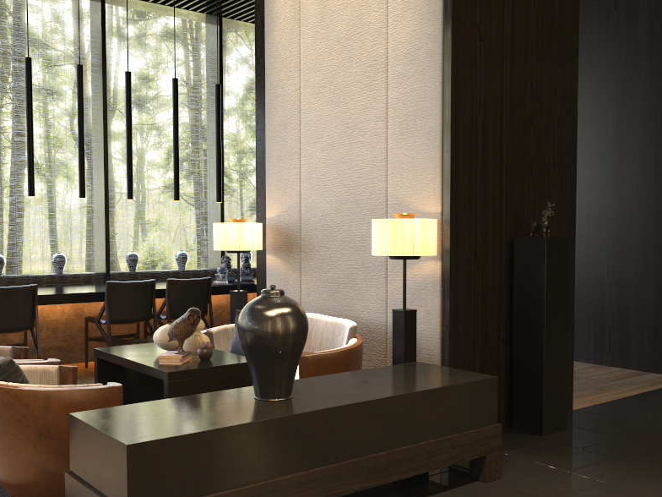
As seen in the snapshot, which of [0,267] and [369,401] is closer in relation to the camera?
[369,401]

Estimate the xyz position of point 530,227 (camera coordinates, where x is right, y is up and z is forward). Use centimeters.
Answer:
(130, 13, 484)

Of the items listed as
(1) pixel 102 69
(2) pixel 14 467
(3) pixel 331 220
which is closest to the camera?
(2) pixel 14 467

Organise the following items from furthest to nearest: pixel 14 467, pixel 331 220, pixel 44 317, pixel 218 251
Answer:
pixel 218 251, pixel 44 317, pixel 331 220, pixel 14 467

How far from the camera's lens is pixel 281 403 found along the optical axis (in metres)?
3.13

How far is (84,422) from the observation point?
9.31 ft

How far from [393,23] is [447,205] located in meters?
1.26

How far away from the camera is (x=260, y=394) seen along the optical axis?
319 centimetres

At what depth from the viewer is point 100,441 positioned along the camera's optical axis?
2706mm

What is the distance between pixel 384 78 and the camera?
15.9 feet

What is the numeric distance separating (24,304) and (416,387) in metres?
3.97

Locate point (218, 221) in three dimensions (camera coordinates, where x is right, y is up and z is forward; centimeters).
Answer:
(-143, 35, 953)

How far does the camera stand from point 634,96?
6697mm

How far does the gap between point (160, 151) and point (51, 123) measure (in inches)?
50.5

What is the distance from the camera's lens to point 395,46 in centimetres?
476

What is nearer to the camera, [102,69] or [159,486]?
[159,486]

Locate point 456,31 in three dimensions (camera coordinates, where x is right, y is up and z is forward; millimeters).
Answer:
(728, 1255, 4375)

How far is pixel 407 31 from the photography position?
4.67 m

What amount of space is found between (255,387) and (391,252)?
1299 millimetres

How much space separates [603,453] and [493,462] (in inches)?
33.6

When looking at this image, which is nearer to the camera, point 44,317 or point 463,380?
point 463,380

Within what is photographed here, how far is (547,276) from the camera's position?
14.7 ft

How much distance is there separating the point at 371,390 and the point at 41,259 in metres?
5.87
